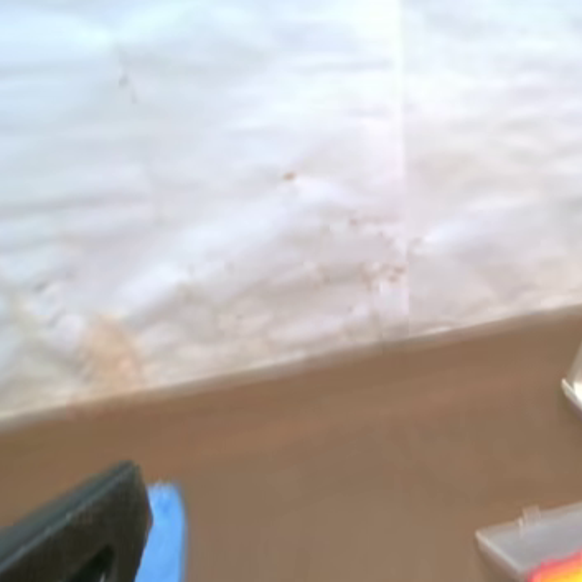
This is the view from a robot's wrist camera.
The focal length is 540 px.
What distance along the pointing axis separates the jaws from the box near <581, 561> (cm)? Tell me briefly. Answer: Around 20 centimetres to go.
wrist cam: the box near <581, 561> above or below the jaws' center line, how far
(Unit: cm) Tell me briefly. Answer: That's 28 centimetres down, gripper frame.
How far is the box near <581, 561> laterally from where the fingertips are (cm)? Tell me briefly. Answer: My estimate is 14 centimetres to the right.
